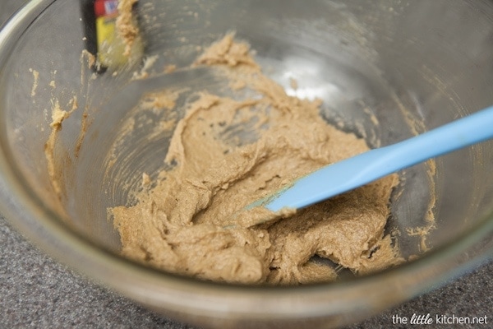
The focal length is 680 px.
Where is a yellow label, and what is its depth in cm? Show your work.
Location: (109, 43)
Edge pixels: (103, 17), (115, 67)
Size in pixels = √((115 − 103)² + (67 − 17)²) = 51 px
Physical size ≈ 3.0 cm
Distance = focal length × physical size / size in pixels = 680 × 3.0 / 51 = 40.0 cm
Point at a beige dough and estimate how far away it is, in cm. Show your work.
Location: (246, 175)
Edge pixels: (145, 173), (386, 220)
Size in pixels = √((386 − 145)² + (220 − 173)²) = 246 px
Physical size ≈ 14.4 cm
Distance = focal length × physical size / size in pixels = 680 × 14.4 / 246 = 39.8 cm
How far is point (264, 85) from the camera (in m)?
0.459
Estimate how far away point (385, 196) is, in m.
0.405
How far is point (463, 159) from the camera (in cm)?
38.4
